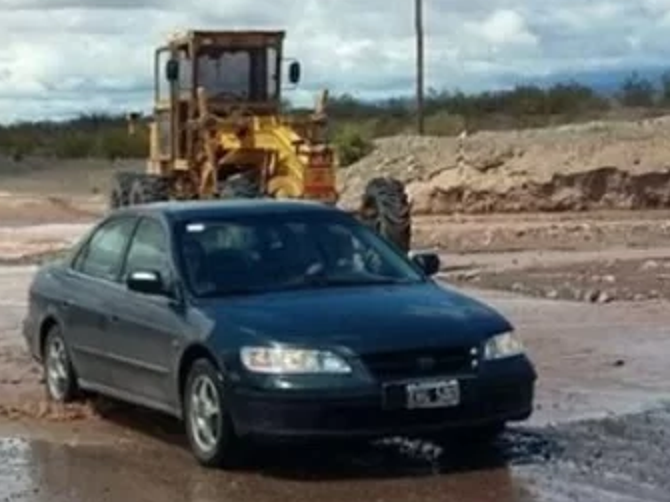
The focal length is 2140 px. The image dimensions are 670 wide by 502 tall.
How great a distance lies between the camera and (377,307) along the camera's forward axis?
1191 centimetres

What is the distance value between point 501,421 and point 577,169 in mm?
32890

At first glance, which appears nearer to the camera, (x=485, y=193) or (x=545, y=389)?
(x=545, y=389)

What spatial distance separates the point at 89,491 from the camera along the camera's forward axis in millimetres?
11313

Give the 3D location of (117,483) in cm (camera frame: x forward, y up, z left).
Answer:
(1155, -126, 118)

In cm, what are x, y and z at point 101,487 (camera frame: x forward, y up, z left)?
(1143, -127, 126)

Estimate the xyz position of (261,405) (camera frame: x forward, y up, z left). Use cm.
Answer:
(1138, -82, 39)

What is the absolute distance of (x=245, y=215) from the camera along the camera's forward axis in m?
13.2

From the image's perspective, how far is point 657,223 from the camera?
3792 cm

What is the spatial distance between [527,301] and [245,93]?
27.6ft

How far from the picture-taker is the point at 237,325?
11782mm

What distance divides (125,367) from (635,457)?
320cm

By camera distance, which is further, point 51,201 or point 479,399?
point 51,201

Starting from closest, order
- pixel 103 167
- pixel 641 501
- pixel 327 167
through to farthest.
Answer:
pixel 641 501
pixel 327 167
pixel 103 167

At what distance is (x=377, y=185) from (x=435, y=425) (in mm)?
16148

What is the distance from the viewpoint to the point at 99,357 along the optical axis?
13.5 metres

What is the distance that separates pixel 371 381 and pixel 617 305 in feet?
34.4

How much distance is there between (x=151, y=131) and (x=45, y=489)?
19968mm

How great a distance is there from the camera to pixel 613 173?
1727 inches

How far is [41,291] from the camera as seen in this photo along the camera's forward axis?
1463 centimetres

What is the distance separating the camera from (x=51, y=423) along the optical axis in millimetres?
13832

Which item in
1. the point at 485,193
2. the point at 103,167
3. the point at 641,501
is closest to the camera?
the point at 641,501

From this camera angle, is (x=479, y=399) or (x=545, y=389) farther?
(x=545, y=389)
